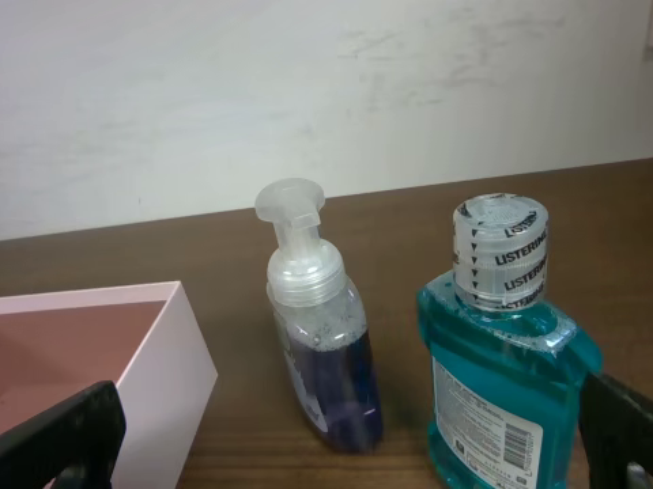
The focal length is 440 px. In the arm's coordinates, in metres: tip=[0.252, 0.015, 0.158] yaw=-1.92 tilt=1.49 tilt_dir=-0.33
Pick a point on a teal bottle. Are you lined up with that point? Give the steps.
Teal bottle: pixel (514, 353)
Going straight down, the gripper lands: below the picture
Error right in the picture ≈ 0.058 m
Error up in the picture ≈ 0.052 m
Picture right, in the arm's axes = (cos(yaw), sin(yaw)) = (cos(-1.92), sin(-1.92)) = (-0.342, -0.940)
Picture up, in the arm's axes = (-sin(yaw), cos(yaw)) = (0.940, -0.342)
Move = error right × picture right + error up × picture up = 0.058 × (-0.342, -0.940) + 0.052 × (0.940, -0.342) = (0.029, -0.072) m
Target = tip + move = (0.252, 0.015) + (0.029, -0.072) = (0.281, -0.057) m
Length of the move = √(0.029² + (-0.072)²) = 0.078 m
Lined up (within 0.02 m)? 0.078 ≥ 0.02, so no
